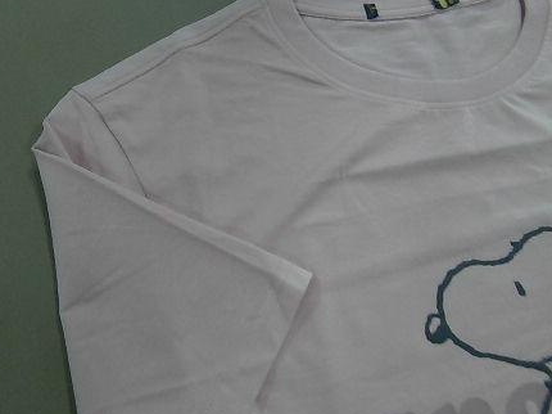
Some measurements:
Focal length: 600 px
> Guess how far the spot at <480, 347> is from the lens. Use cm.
31.6 centimetres
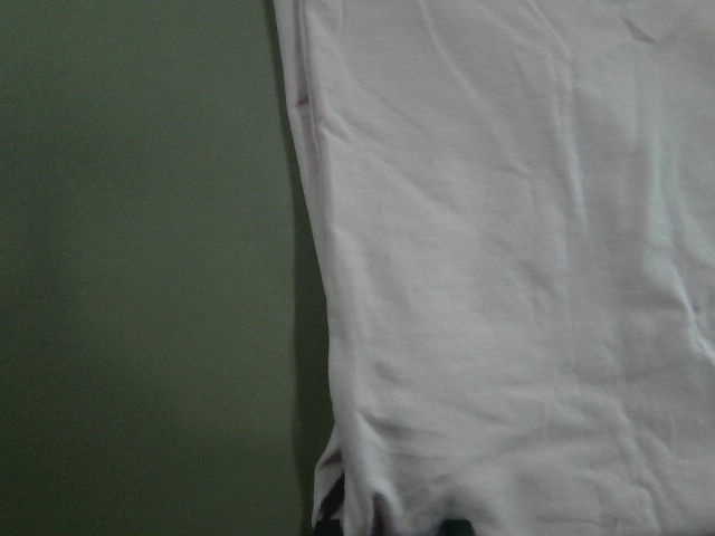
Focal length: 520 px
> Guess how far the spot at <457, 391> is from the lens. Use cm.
16.9 centimetres
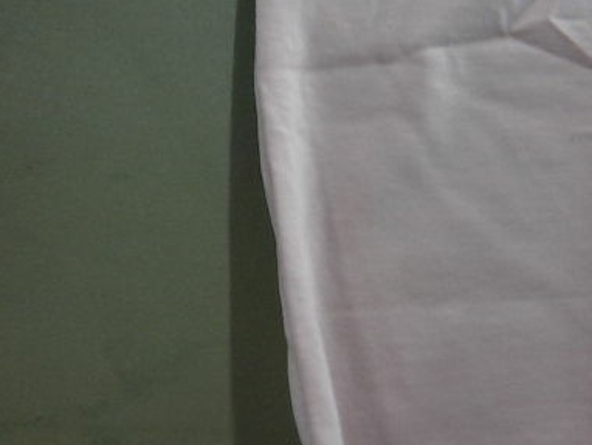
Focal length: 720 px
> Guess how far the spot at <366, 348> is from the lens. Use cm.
18.5 centimetres
